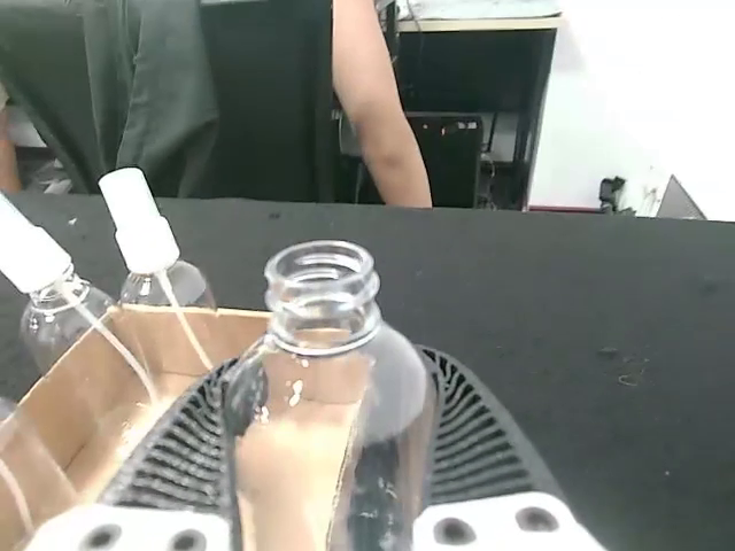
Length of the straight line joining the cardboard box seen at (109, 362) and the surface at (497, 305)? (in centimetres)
23.2 centimetres
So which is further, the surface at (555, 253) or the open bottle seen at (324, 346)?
the surface at (555, 253)
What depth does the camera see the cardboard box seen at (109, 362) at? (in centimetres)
25.0 centimetres
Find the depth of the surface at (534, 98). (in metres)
1.775 metres
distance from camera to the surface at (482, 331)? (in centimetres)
32.7 centimetres
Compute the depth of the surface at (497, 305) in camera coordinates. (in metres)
0.345 metres
